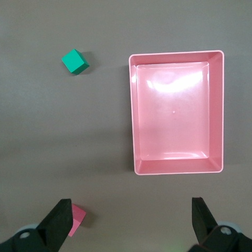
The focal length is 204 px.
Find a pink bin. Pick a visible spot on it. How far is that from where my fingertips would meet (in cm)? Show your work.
Where the fingertips would meet: pixel (132, 200), depth ~ 16.4 cm
Pink bin: pixel (215, 113), depth ~ 57.6 cm
Forward = object depth - fingertip depth = 57.6 - 16.4 = 41.2 cm
Right of the fingertips ~ 20.9 cm
Down from the fingertips ~ -9.9 cm
Total distance = sqrt(forward**2 + right**2 + down**2) = sqrt(41.2**2 + 20.9**2 + (-9.9)**2) = 47.2 cm
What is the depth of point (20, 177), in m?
0.68
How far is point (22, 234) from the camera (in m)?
0.10
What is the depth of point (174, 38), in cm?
59.8
